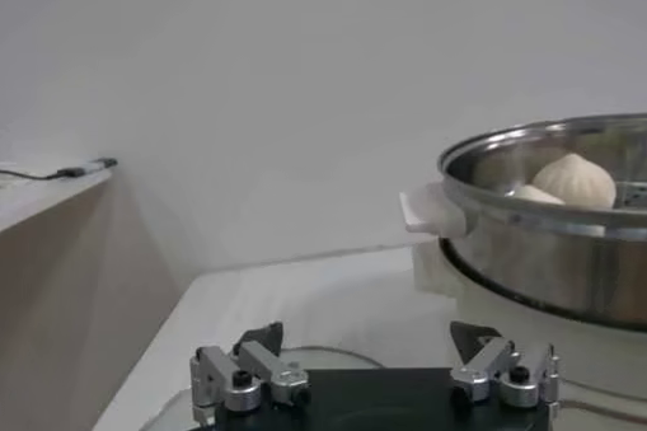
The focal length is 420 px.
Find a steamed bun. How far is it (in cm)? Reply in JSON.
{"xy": [575, 179], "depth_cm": 38.7}
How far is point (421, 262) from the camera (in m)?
0.383
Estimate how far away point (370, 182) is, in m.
0.686
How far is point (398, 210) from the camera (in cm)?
70.4
